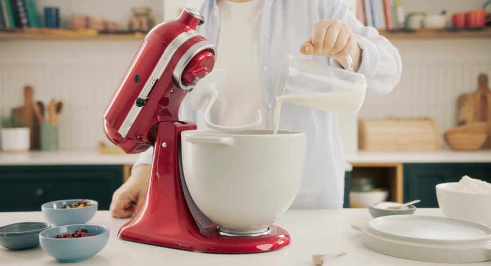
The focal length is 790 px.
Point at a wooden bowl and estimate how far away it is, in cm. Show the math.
Pixel: (465, 140)
Edges: (445, 140), (485, 140)
Size in the image = 485 - 445 = 40 px
True size: about 19.1 cm
Depth = focal length * true size / size in the image = 790 * 19.1 / 40 = 377.2 cm
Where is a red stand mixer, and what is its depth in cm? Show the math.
Pixel: (162, 131)
Edges: (151, 32), (192, 249)
Size in the image = sqrt((192 - 151)^2 + (249 - 32)^2) = 221 px
True size: about 41.0 cm
Depth = focal length * true size / size in the image = 790 * 41.0 / 221 = 146.6 cm
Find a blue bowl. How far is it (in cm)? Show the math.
Pixel: (74, 244)
Edges: (41, 245), (108, 238)
Size in the image = sqrt((108 - 41)^2 + (245 - 238)^2) = 67 px
True size: about 11.2 cm
Depth = focal length * true size / size in the image = 790 * 11.2 / 67 = 132.1 cm
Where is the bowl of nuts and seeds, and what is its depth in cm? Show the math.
Pixel: (69, 211)
Edges: (42, 213), (97, 209)
Size in the image = sqrt((97 - 42)^2 + (213 - 209)^2) = 55 px
True size: about 10.9 cm
Depth = focal length * true size / size in the image = 790 * 10.9 / 55 = 156.6 cm
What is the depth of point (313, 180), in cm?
199.6
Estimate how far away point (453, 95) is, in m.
4.064
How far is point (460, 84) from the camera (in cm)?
405.0
